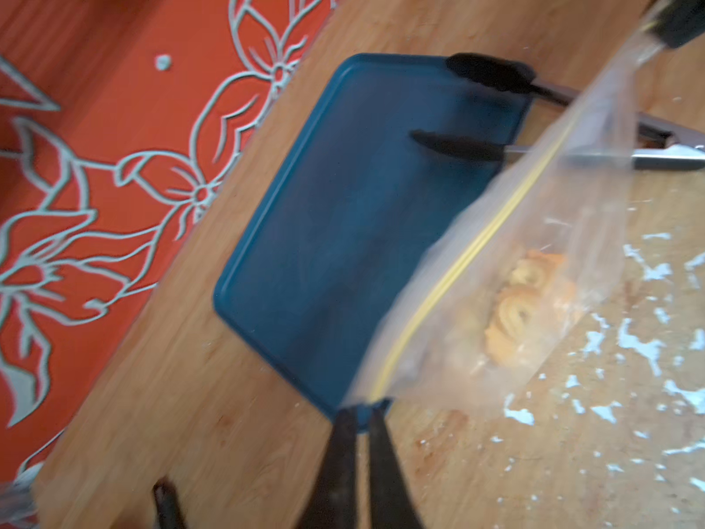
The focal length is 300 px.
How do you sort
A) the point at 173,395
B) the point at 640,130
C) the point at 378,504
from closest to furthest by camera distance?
the point at 378,504 < the point at 640,130 < the point at 173,395

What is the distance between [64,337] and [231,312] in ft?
0.869

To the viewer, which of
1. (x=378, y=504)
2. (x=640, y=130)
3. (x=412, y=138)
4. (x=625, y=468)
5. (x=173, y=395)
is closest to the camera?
(x=378, y=504)

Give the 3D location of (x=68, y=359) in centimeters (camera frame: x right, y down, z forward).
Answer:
(-41.3, 12.9, 44.9)

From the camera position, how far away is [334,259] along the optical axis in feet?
1.085

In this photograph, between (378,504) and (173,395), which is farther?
(173,395)

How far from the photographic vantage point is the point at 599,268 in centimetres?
22.4

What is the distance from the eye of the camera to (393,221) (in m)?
0.312

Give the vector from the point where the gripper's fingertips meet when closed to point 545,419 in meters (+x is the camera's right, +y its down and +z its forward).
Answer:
(0.137, 0.058, 0.118)

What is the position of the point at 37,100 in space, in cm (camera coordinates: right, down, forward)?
(-34.0, -16.6, 32.6)

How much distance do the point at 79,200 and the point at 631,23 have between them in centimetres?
64.1

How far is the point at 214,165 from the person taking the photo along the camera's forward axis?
0.488 meters

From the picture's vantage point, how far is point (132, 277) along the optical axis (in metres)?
0.467

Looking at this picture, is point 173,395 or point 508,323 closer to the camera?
point 508,323

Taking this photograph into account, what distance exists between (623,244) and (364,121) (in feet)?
0.963

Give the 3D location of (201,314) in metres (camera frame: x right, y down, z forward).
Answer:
(-0.201, 0.061, 0.404)

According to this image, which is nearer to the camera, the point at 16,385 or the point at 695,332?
the point at 695,332

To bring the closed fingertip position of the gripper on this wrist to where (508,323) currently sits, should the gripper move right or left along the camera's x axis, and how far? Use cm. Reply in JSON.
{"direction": "right", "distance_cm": 12.1}

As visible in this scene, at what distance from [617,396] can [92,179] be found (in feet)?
1.895

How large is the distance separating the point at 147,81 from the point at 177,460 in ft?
1.434

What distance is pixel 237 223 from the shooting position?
1.408ft

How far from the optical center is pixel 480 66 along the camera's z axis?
0.975 ft

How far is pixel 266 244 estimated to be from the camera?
384 millimetres

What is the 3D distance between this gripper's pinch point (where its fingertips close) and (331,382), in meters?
0.204

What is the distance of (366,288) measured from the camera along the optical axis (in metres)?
0.303

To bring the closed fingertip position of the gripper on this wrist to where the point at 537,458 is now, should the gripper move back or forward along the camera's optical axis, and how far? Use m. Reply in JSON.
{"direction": "forward", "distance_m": 0.114}

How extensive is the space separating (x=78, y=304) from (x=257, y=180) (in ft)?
0.973
